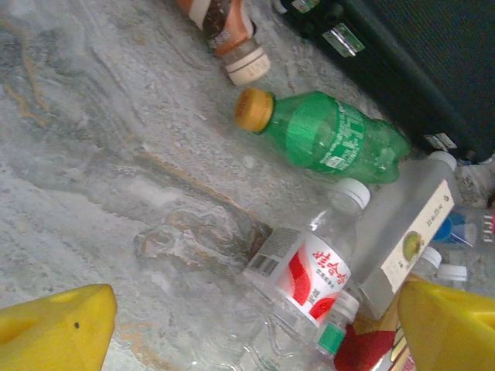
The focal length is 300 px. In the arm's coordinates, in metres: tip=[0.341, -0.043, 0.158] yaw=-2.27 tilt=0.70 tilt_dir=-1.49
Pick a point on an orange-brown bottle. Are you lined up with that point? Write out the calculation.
Orange-brown bottle: at (224, 23)
Spot straight below the gripper: (153, 239)
Error right in the picture ≈ 0.038 m
Error up in the picture ≈ 0.148 m
Picture right, in the arm's axes = (cos(yaw), sin(yaw)) = (cos(-2.27), sin(-2.27)) = (-0.644, -0.765)
Picture up, in the arm's axes = (-sin(yaw), cos(yaw)) = (0.765, -0.644)
Move = error right × picture right + error up × picture up = 0.038 × (-0.644, -0.765) + 0.148 × (0.765, -0.644) = (0.089, -0.124) m
New position = tip + move = (0.341, -0.043) + (0.089, -0.124) = (0.430, -0.167) m
Distance to move = √(0.089² + (-0.124)²) = 0.153 m
Lined up (within 0.02 m)? 0.153 ≥ 0.02, so no
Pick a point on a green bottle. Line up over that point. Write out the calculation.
Green bottle: at (332, 139)
Spot straight below the gripper: (153, 239)
Error right in the picture ≈ 0.113 m
Error up in the picture ≈ 0.072 m
Picture right, in the arm's axes = (cos(yaw), sin(yaw)) = (cos(-2.27), sin(-2.27)) = (-0.644, -0.765)
Picture up, in the arm's axes = (-sin(yaw), cos(yaw)) = (0.765, -0.644)
Move = error right × picture right + error up × picture up = 0.113 × (-0.644, -0.765) + 0.072 × (0.765, -0.644) = (-0.018, -0.133) m
New position = tip + move = (0.341, -0.043) + (-0.018, -0.133) = (0.323, -0.176) m
Distance to move = √((-0.018)² + (-0.133)²) = 0.134 m
Lined up to begin with (within 0.02 m)? 0.134 ≥ 0.02, so no
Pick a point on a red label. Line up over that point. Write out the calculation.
Red label: at (302, 270)
Spot straight below the gripper: (153, 239)
Error right in the picture ≈ 0.087 m
Error up in the picture ≈ -0.021 m
Picture right, in the arm's axes = (cos(yaw), sin(yaw)) = (cos(-2.27), sin(-2.27)) = (-0.644, -0.765)
Picture up, in the arm's axes = (-sin(yaw), cos(yaw)) = (0.765, -0.644)
Move = error right × picture right + error up × picture up = 0.087 × (-0.644, -0.765) + (-0.021) × (0.765, -0.644) = (-0.072, -0.053) m
New position = tip + move = (0.341, -0.043) + (-0.072, -0.053) = (0.269, -0.096) m
Distance to move = √((-0.072)² + (-0.053)²) = 0.089 m
Lined up to begin with (within 0.02 m)? 0.089 ≥ 0.02, so no
